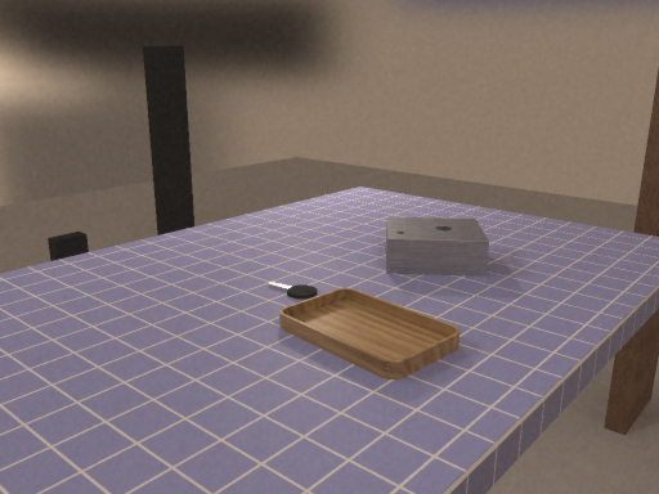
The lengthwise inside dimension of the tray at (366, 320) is 4.9 inches.
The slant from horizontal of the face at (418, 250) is 90°.
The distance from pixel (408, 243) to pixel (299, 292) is 5.0 inches.
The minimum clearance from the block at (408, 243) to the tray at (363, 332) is 3.5 inches.
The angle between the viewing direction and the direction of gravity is 73°.
